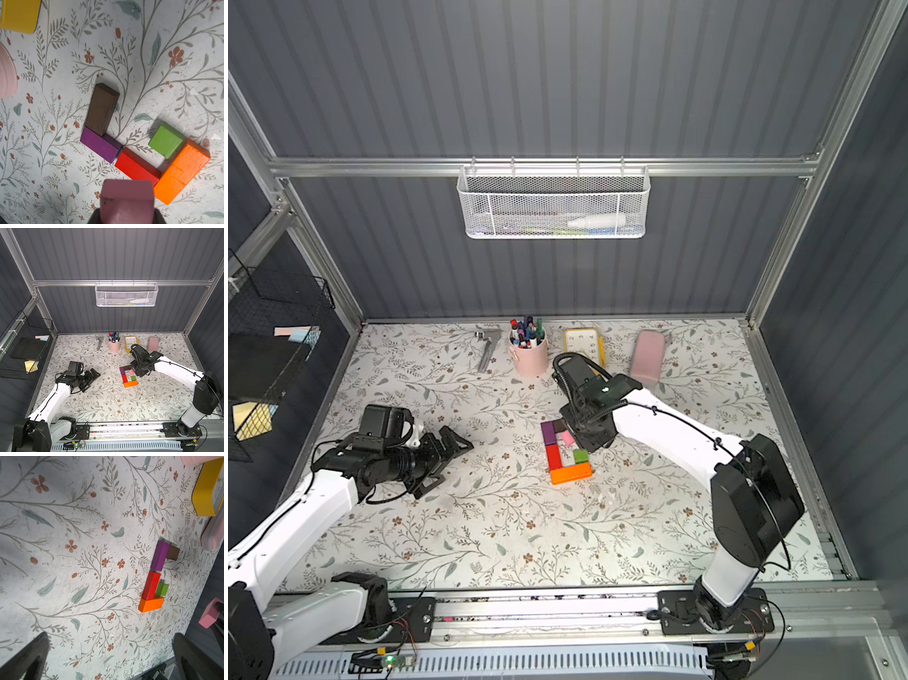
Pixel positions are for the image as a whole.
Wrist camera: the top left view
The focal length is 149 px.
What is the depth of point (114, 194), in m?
0.08
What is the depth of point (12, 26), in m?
0.18
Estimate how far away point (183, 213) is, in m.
0.22
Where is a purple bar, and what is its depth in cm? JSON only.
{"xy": [101, 143], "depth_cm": 21.1}
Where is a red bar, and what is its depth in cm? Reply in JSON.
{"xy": [137, 166], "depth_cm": 20.2}
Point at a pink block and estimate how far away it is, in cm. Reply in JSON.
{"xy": [126, 207], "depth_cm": 7.7}
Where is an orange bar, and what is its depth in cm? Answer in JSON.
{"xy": [181, 171], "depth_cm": 17.9}
